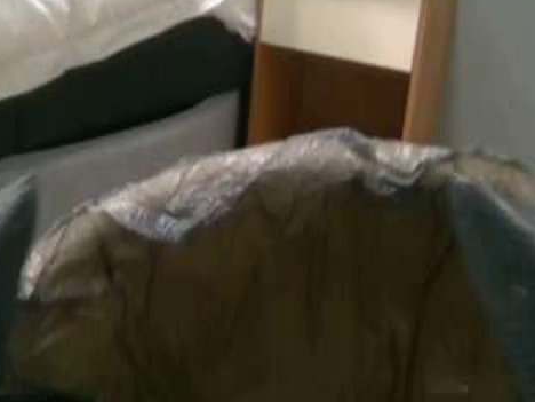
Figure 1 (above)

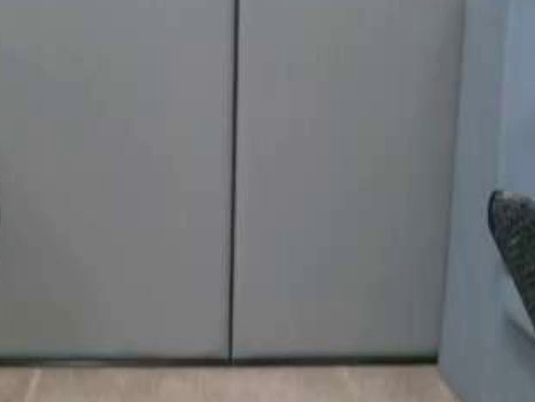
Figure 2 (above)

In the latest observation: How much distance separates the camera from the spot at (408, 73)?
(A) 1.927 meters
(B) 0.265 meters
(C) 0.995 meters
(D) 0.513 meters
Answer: C
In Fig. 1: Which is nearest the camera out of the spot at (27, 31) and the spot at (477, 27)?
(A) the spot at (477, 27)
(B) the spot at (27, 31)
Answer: B
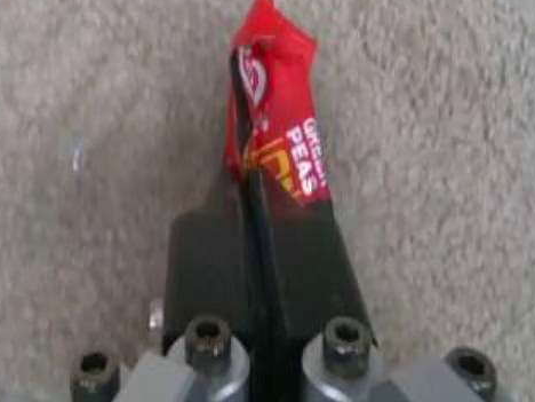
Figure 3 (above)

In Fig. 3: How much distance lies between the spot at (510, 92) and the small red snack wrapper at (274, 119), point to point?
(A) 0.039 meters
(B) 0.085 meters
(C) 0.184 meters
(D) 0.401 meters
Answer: B
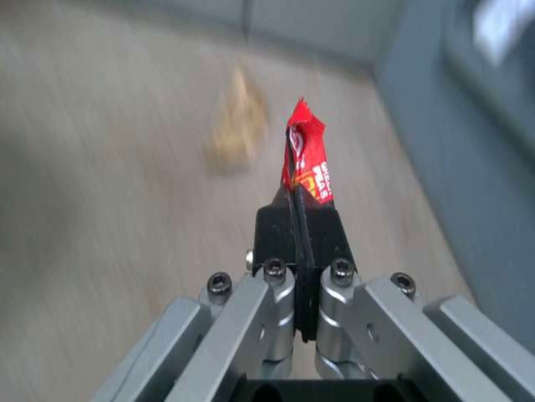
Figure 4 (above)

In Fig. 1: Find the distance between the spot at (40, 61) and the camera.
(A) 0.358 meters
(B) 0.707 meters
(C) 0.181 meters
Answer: B
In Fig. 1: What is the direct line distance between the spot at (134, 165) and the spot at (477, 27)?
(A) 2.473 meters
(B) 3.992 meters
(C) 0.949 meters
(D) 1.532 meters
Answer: C
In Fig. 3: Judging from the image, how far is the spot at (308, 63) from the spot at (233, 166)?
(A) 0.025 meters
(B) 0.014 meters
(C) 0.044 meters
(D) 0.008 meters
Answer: A
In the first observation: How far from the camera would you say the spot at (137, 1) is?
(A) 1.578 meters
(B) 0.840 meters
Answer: B
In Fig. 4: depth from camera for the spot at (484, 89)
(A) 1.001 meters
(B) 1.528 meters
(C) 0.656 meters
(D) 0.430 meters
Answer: D
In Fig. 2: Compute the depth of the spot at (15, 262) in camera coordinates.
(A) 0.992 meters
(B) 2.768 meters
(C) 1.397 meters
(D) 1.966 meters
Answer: A
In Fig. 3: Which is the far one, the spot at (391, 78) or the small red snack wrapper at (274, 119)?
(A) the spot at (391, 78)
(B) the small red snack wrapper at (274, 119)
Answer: A
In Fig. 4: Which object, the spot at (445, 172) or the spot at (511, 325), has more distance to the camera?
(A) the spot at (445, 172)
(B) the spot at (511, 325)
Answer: A
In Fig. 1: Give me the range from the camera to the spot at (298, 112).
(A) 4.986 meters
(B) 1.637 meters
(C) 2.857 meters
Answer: B
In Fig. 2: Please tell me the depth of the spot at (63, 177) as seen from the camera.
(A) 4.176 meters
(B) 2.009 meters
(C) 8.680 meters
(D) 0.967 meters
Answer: D
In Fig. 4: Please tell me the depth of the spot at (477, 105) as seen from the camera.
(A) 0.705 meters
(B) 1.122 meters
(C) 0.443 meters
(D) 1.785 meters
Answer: C
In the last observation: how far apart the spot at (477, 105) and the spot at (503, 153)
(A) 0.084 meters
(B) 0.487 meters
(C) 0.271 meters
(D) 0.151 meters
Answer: A
